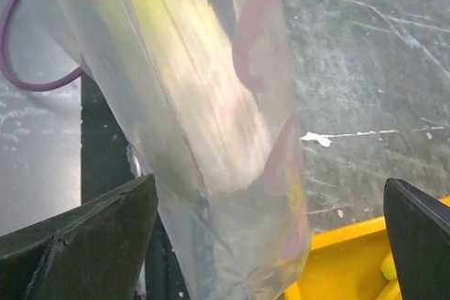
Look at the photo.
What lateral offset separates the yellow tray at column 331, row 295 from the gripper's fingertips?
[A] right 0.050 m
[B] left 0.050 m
A
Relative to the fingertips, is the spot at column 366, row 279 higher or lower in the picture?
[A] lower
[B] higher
A
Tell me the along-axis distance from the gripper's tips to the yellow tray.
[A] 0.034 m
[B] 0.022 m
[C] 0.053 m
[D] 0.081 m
C
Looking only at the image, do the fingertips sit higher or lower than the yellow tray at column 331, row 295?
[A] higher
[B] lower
A
